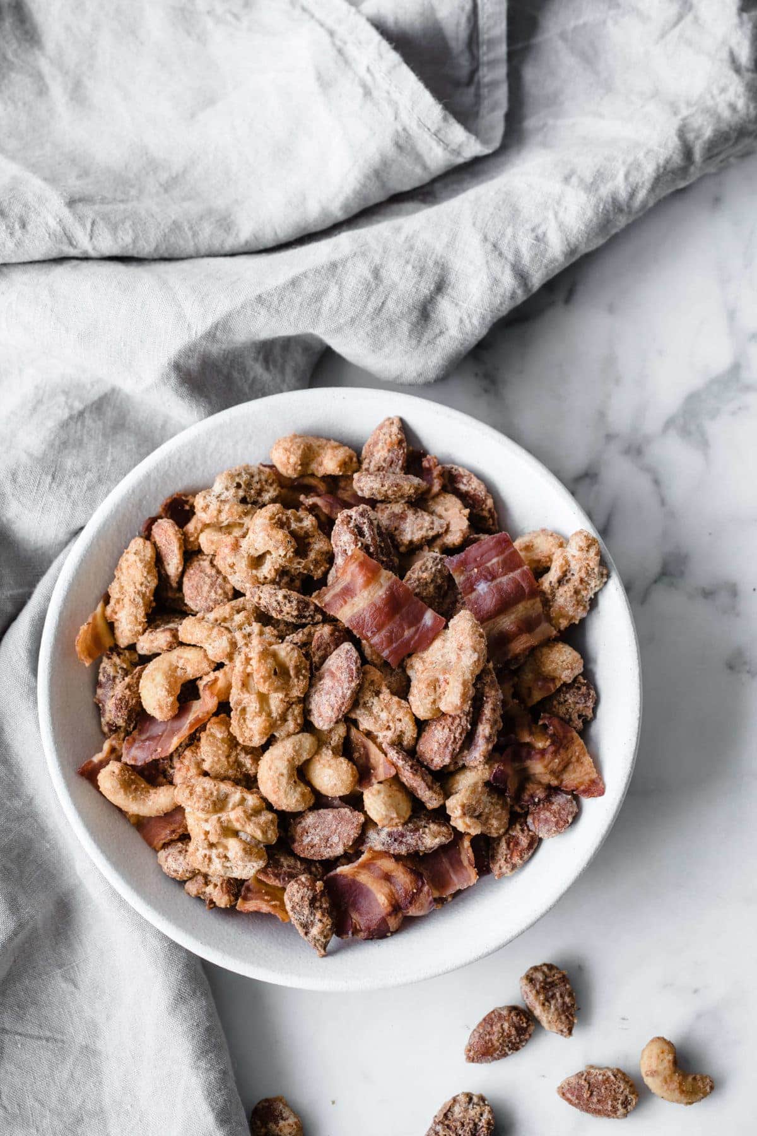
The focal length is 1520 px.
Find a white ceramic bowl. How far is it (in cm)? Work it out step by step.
Location: (265, 934)
Edges: (234, 407), (424, 975)
Size in the image = sqrt((424 - 234)^2 + (975 - 407)^2) = 599 px
Actual size ≈ 18.2 cm
Distance = focal length * actual size / size in the image = 1520 * 18.2 / 599 = 46.2 cm
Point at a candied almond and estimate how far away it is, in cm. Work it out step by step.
Location: (600, 1092)
Edges: (557, 1086), (638, 1099)
Size in the image = sqrt((638 - 557)^2 + (1099 - 1086)^2) = 82 px
Actual size ≈ 2.7 cm
Distance = focal length * actual size / size in the image = 1520 * 2.7 / 82 = 50.0 cm
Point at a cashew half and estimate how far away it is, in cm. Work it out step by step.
Location: (286, 772)
Edges: (282, 811), (293, 734)
Size in the image = sqrt((293 - 282)^2 + (811 - 734)^2) = 78 px
Actual size ≈ 2.2 cm
Distance = focal length * actual size / size in the image = 1520 * 2.2 / 78 = 42.9 cm
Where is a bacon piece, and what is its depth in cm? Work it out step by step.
Location: (379, 609)
Edges: (336, 575), (428, 645)
Size in the image = sqrt((428 - 336)^2 + (645 - 575)^2) = 116 px
Actual size ≈ 3.3 cm
Distance = focal length * actual size / size in the image = 1520 * 3.3 / 116 = 43.2 cm
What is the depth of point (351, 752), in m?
0.44
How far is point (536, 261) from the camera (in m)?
0.50
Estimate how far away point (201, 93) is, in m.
0.52
